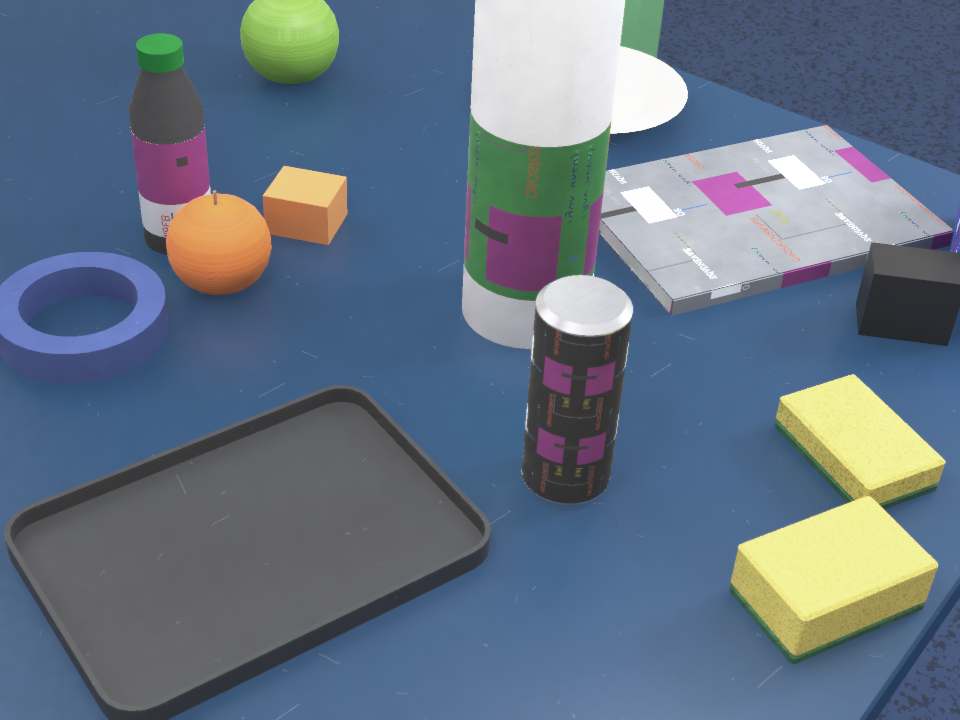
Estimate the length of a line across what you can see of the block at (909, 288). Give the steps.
True size: about 6.3 cm
Endpoints: (903, 340), (914, 248)
Size in pixels = sqrt((914 - 903)^2 + (340 - 248)^2) = 93 px
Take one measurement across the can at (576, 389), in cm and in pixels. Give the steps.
True size: about 5.1 cm
Endpoints: (529, 383), (620, 396)
Size in pixels = sqrt((620 - 529)^2 + (396 - 383)^2) = 92 px
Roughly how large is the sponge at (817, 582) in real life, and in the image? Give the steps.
True size: about 10.0 cm
Endpoints: (747, 612), (915, 541)
Size in pixels = sqrt((915 - 747)^2 + (612 - 541)^2) = 182 px
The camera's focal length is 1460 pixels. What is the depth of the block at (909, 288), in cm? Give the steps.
Distance from the camera = focal length * true size / size in pixels = 1460 * 6.3 / 93 = 98.9 cm
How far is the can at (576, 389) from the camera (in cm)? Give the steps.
Distance from the camera = focal length * true size / size in pixels = 1460 * 5.1 / 92 = 80.9 cm
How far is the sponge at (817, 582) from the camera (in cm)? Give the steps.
Distance from the camera = focal length * true size / size in pixels = 1460 * 10.0 / 182 = 80.2 cm
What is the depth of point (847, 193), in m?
1.113
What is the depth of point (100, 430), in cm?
89.1
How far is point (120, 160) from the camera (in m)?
1.131
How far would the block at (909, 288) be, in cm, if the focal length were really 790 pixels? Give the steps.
Distance from the camera = focal length * true size / size in pixels = 790 * 6.3 / 93 = 53.5 cm
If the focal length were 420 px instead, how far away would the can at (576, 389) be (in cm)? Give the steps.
Distance from the camera = focal length * true size / size in pixels = 420 * 5.1 / 92 = 23.3 cm
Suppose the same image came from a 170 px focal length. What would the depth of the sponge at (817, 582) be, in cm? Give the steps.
Distance from the camera = focal length * true size / size in pixels = 170 * 10.0 / 182 = 9.3 cm
